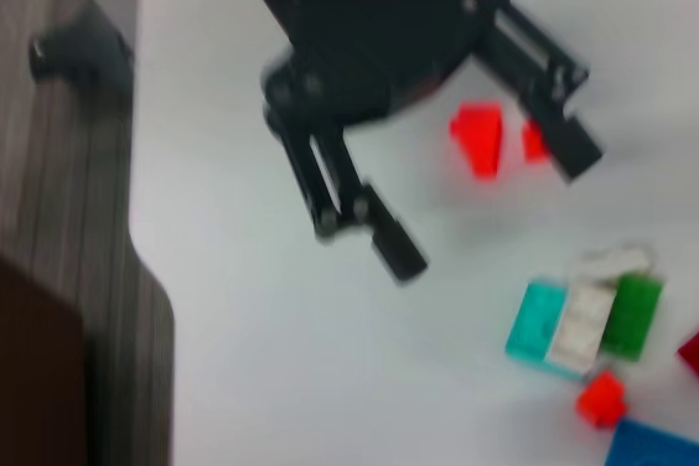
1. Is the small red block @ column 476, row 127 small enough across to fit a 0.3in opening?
no
